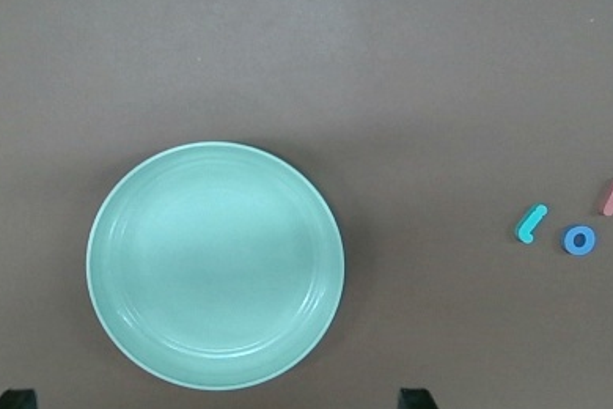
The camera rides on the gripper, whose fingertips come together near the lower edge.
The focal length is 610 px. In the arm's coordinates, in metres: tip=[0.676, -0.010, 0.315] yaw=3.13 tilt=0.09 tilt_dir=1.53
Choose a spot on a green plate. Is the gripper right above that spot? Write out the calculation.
Green plate: pixel (216, 252)
Going straight down, the gripper lands at: (245, 179)
Error right in the image ≈ -0.025 m
Error up in the image ≈ -0.058 m
Image right, in the arm's axes = (cos(yaw), sin(yaw)) = (cos(3.13), sin(3.13)) = (-1.000, 0.012)
Image up, in the arm's axes = (-sin(yaw), cos(yaw)) = (-0.012, -1.000)
Move = error right × image right + error up × image up = -0.025 × (-1.000, 0.012) + (-0.058) × (-0.012, -1.000) = (0.026, 0.058) m
Target = tip + move = (0.676, -0.010) + (0.026, 0.058) = (0.702, 0.048) m
Length of the move = √(0.026² + 0.058²) = 0.064 m
Lined up (within 0.02 m)? 0.064 ≥ 0.02, so no
